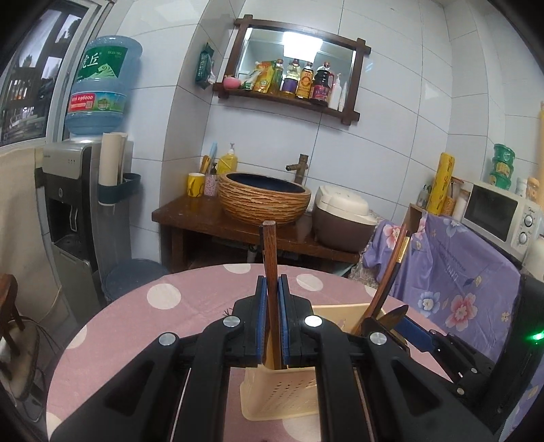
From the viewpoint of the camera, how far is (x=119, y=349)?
0.204 m

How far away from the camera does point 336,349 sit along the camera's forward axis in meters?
0.061

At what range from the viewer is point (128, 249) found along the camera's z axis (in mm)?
788

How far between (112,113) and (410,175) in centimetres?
150.4

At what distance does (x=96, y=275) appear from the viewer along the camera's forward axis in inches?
22.22

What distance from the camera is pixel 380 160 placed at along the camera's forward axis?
102.1 centimetres

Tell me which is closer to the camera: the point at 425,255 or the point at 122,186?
the point at 122,186

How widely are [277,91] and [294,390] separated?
1.077 m

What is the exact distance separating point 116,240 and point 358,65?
1453 millimetres

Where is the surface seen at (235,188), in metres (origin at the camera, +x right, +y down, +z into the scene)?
(-0.126, -0.135, 0.697)

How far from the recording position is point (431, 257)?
763 mm

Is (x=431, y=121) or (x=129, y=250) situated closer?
(x=129, y=250)

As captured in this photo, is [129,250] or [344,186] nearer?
[129,250]

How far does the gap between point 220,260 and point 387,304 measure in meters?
0.751

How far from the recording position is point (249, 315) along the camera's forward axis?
0.278 ft

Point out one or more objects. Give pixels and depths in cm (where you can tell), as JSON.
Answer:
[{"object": "water dispenser", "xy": [78, 190]}, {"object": "rice cooker", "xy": [343, 218], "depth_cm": 63.6}, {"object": "cream perforated utensil basket", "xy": [286, 398], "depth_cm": 14.3}, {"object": "microwave", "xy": [500, 214]}, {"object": "woven basin", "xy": [264, 201], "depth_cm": 68.8}, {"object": "brown wooden chopstick", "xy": [270, 258], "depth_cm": 11.3}]

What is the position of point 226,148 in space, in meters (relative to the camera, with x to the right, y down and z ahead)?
(-0.241, -0.423, 1.026)

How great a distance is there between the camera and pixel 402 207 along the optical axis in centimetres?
111.2
